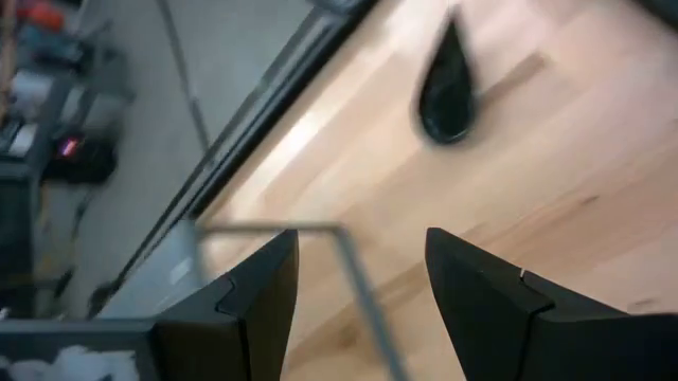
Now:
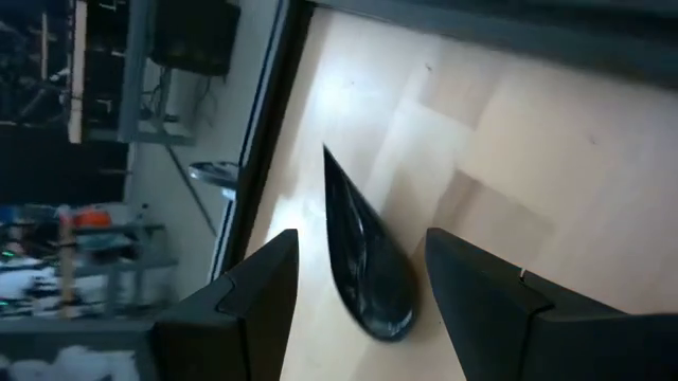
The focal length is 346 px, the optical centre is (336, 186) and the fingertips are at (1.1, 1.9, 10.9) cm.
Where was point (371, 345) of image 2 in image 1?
[422, 151]
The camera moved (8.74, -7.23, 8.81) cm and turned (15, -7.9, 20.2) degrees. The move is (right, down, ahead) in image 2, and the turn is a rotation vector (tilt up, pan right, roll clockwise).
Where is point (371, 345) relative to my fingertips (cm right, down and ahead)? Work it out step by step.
In image 1: (422, 151)
Lens distortion: small
Without the rotation = (422, 151) rotated by (-15, 7.9, -20.2) degrees = (471, 203)
Parallax in y = 203 − 345 = -142 px
Pixels from centre = 203 − 186 = 17 px
Depth = (focal length × move down − pixels from centre × move ahead) / parallax = (346 × (-7.23) − 17 × 8.81) / (-142) = (-2501.58 − 149.77) / (-142) = -2651.35 / (-142) = 18.7 cm
Right of the camera = (x − centre x) × depth / focal length = (371 − 336) × 18.7 / 346 = 1.9 cm
Down from the camera = (y − centre y) × depth / focal length = (345 − 186) × 18.7 / 346 = 8.6 cm
From the fingertips = (right, down, depth) − fingertips = (1.9, 8.6, 18.7) − (1.1, 1.9, 10.9) = (0.8, 6.7, 7.8) cm
Between the fingers? no
